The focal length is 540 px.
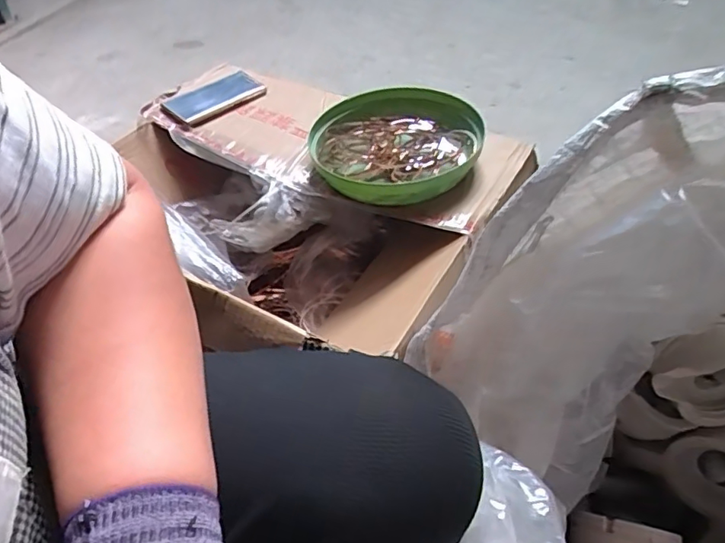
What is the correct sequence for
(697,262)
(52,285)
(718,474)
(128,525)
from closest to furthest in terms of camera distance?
(128,525) → (52,285) → (697,262) → (718,474)

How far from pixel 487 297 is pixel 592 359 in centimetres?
9.0

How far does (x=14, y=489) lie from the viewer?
0.662 ft

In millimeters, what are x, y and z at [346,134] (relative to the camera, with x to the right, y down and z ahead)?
(-25, -202, 788)

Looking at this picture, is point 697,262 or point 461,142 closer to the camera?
point 697,262

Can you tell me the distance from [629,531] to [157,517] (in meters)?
0.444

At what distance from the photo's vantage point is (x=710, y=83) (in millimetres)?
385

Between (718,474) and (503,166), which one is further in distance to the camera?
(503,166)

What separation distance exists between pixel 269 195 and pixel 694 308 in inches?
20.00

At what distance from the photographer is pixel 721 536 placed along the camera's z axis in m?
0.530

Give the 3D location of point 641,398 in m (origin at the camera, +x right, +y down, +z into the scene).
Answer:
(0.270, 0.124, 0.547)

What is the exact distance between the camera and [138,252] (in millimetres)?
286

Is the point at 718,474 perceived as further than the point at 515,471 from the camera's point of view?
Yes

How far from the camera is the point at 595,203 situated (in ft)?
1.756

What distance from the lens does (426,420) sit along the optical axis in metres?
0.335

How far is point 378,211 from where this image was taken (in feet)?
2.296

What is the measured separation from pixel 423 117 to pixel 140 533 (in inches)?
27.86

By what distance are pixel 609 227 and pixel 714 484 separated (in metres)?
0.335

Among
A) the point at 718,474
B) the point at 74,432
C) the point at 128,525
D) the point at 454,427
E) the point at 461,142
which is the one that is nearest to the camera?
the point at 128,525

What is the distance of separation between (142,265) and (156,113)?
2.007ft

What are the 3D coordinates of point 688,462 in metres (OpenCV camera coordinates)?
(0.340, 0.200, 0.593)

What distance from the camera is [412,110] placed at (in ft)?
2.663

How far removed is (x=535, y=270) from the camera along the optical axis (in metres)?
0.429
